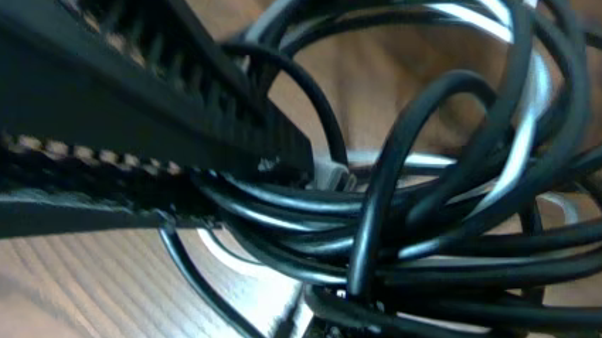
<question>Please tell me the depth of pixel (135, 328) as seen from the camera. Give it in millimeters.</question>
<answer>approximately 234 millimeters</answer>
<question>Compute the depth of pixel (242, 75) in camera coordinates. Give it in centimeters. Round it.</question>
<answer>approximately 11 centimeters</answer>
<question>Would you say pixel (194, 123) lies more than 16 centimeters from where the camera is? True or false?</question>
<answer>false</answer>
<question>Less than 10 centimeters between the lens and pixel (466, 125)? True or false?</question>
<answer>false</answer>
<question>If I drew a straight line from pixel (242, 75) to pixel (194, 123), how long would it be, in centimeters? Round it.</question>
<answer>approximately 3 centimeters</answer>
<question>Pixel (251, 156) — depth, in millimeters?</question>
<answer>approximately 96 millimeters</answer>
